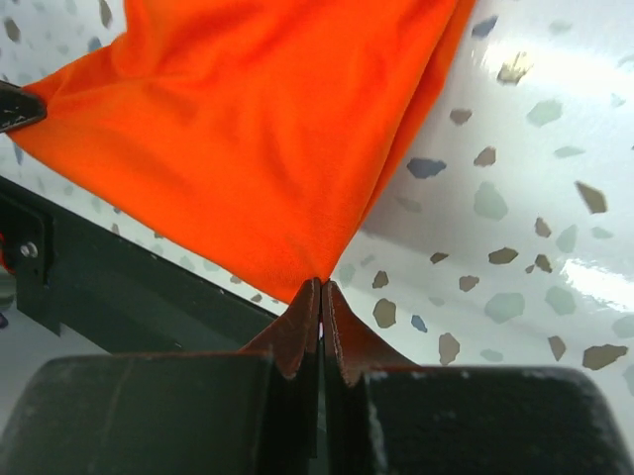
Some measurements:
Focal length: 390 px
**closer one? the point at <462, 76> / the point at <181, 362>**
The point at <181, 362>.

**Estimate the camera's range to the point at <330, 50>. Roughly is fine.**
8 inches.

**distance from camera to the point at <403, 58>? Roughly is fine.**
7 inches.

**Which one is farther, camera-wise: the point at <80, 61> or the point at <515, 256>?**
The point at <80, 61>.

